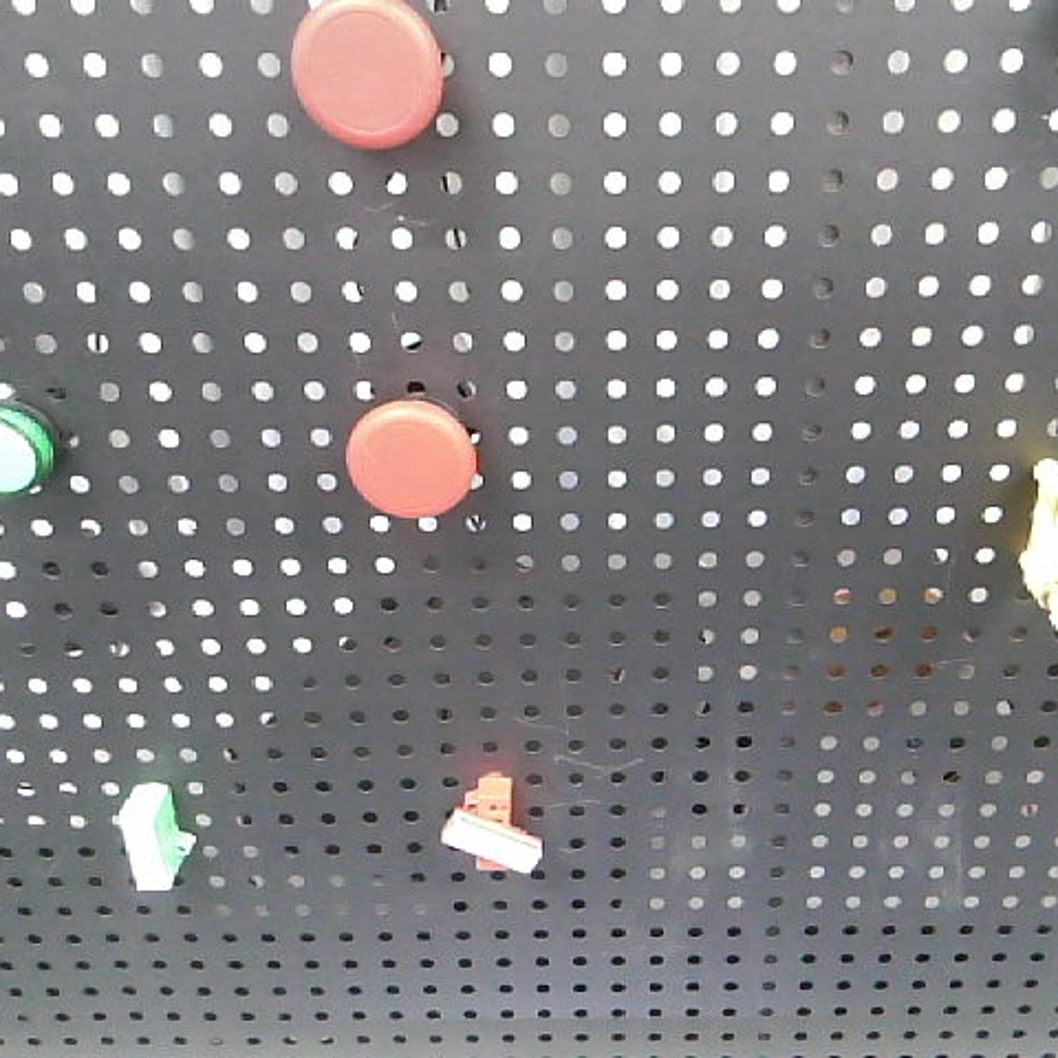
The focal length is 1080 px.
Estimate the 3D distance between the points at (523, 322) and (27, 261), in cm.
14.7
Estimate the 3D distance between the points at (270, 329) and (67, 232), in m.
0.063
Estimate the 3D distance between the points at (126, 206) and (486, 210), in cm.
10.5
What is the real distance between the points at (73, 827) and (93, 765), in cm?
3.3
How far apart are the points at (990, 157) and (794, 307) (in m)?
0.070
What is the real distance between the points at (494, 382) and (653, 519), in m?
0.070
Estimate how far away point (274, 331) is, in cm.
33.2
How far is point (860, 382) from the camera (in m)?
0.343
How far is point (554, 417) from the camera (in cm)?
34.7
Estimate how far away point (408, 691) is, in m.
0.392
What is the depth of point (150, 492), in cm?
35.7
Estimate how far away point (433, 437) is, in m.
0.324
